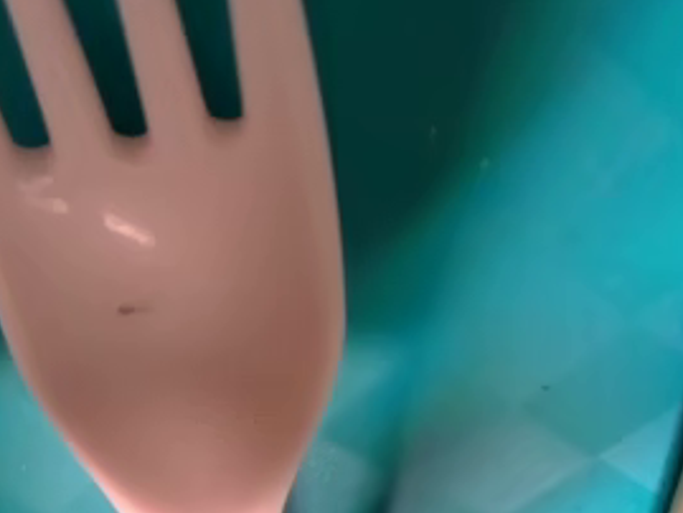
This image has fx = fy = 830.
Question: How far from the camera would you say point 389,303 is (inches)? Leave out the unit.
Answer: 2.8

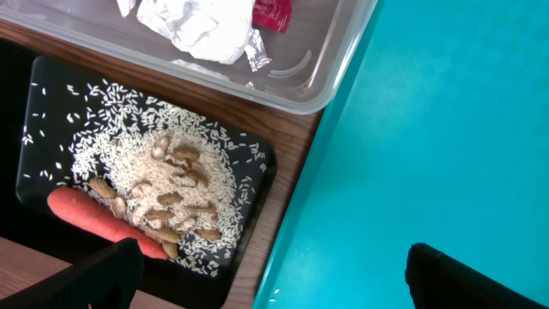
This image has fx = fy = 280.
Question: How far from the camera would you say point 268,233 is (inches)? Leave out the unit.
Answer: 11.4

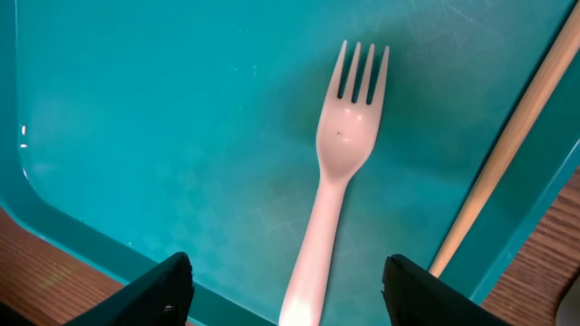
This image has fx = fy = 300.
Question: How far from the camera would you say point 21,165 is (inches)? Leave out the unit.
Answer: 8.3

